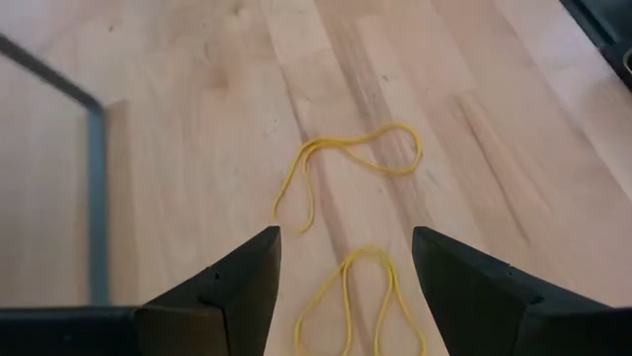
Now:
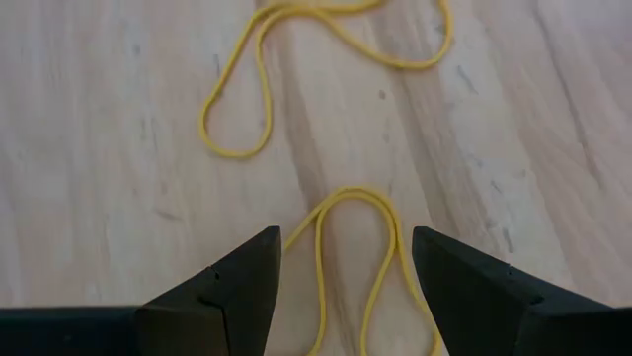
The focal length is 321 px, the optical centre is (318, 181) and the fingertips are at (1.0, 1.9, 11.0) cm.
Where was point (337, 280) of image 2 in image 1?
[358, 307]
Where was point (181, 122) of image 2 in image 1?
[261, 213]
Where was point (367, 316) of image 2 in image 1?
[378, 331]
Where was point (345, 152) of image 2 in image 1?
[359, 227]
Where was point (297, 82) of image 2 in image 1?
[328, 186]
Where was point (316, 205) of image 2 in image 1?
[342, 260]
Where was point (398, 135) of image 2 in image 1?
[392, 215]
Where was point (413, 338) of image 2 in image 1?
[408, 349]
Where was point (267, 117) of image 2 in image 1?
[310, 208]
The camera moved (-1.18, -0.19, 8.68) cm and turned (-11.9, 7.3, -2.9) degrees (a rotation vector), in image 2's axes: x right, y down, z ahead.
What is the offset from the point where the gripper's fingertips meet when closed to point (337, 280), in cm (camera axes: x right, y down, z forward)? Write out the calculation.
In image 1: (358, 307)
Lens distortion: small
Without the rotation = (358, 307) rotated by (11.9, -7.3, 2.9) degrees = (311, 235)
Shift in y = 235 - 280 = -45 px
Pixels from centre = 235 - 181 = 54 px
Depth = (focal length · move down - pixels from centre · move ahead) / shift = (321 · (-0.19) - 54 · 8.68) / (-45) = (-60.99 - 468.72) / (-45) = -529.71 / (-45) = 11.8 cm
Right of the camera = (x - centre x) · depth / focal length = (337 - 318) · 11.8 / 321 = 0.7 cm
Down from the camera = (y - centre y) · depth / focal length = (280 - 181) · 11.8 / 321 = 3.6 cm
From the fingertips = (right, down, depth) - fingertips = (0.7, 3.6, 11.8) - (1.0, 1.9, 11.0) = (-0.3, 1.7, 0.8) cm
Between the fingers? no
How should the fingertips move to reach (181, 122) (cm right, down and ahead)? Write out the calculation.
In image 1: (261, 213)
Lens distortion: small
Without the rotation = (261, 213) rotated by (11.9, -7.3, 2.9) degrees = (217, 142)
Shift in x = 217 - 181 = 36 px
Pixels from centre = 217 - 318 = -101 px
Depth = (focal length · move right - pixels from centre · move ahead) / shift = (321 · (-1.18) - (-101) · 8.68) / 36 = (-378.78 - (-876.68)) / 36 = 497.9 / 36 = 13.8 cm
Right of the camera = (x - centre x) · depth / focal length = (181 - 318) · 13.8 / 321 = -5.9 cm
Down from the camera = (y - centre y) · depth / focal length = (122 - 181) · 13.8 / 321 = -2.5 cm
From the fingertips = (right, down, depth) - fingertips = (-5.9, -2.5, 13.8) - (1.0, 1.9, 11.0) = (-6.9, -4.4, 2.8) cm
Between the fingers? no
